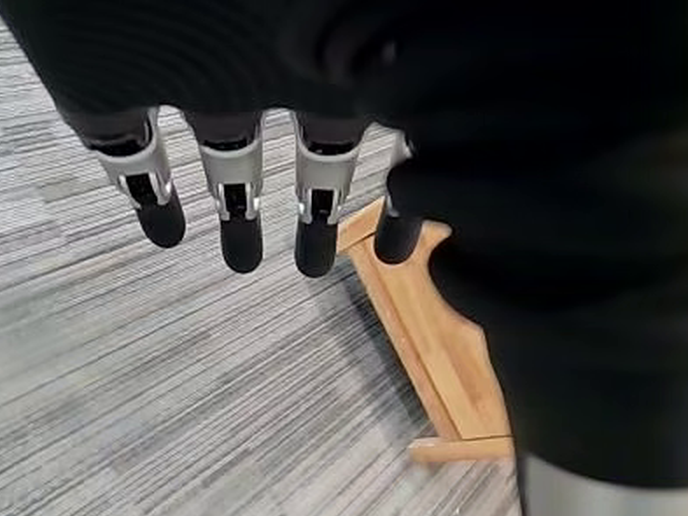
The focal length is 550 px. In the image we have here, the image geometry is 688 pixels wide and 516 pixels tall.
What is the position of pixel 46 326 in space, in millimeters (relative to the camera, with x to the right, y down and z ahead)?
(-318, 72, 559)

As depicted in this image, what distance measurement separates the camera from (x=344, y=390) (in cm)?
80.1

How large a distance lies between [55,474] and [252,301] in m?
0.33

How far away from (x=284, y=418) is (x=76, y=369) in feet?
0.92

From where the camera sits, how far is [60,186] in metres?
0.62

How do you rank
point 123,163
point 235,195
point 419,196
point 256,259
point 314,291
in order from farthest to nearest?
point 314,291
point 256,259
point 235,195
point 123,163
point 419,196

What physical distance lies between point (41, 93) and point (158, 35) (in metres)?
0.68

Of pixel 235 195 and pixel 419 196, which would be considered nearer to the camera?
pixel 419 196

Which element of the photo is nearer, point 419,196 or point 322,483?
point 419,196

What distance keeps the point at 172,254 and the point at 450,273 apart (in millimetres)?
662

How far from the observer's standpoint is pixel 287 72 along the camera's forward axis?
7.5 cm

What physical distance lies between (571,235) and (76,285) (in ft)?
2.06

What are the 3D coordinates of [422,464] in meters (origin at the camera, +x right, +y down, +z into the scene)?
(0.129, 0.334, 0.859)

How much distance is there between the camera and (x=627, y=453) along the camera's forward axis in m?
0.06

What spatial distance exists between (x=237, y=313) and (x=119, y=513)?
11.33 inches

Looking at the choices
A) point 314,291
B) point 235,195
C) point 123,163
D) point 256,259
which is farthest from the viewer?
point 314,291

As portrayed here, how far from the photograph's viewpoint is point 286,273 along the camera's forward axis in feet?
2.63

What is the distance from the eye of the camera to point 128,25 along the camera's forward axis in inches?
2.71

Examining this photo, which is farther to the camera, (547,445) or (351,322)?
(351,322)

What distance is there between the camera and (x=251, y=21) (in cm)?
6.7

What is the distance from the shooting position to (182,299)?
67.8 cm

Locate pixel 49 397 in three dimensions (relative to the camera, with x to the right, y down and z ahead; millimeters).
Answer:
(-309, 146, 538)

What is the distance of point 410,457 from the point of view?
2.779 feet
